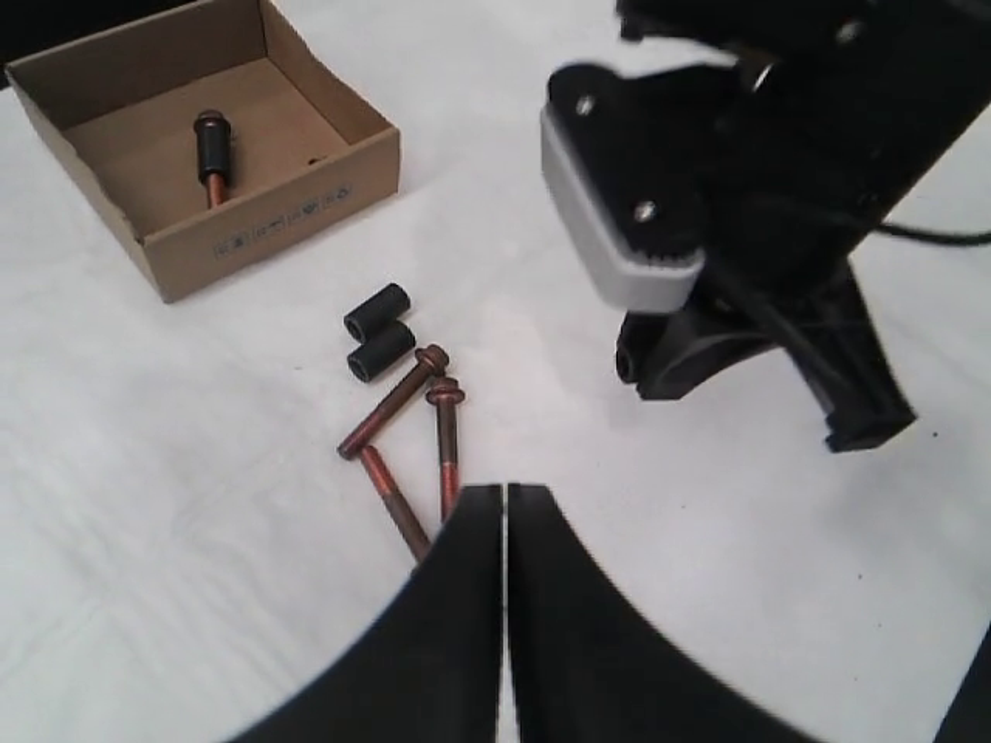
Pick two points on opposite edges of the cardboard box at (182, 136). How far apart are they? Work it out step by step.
Actual size ≈ 15.4 cm
Opposite edges: (80, 189), (323, 63)
Size in pixels = √((323 - 80)² + (189 - 63)²) = 274 px
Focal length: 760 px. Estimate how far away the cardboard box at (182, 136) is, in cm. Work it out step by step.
Distance from the camera = focal length × actual size / size in pixels = 760 × 15.4 / 274 = 42.7 cm
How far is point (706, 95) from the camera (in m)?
0.199
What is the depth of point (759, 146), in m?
0.193
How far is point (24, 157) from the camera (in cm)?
44.0
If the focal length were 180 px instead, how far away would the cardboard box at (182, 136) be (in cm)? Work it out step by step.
Distance from the camera = focal length × actual size / size in pixels = 180 × 15.4 / 274 = 10.1 cm
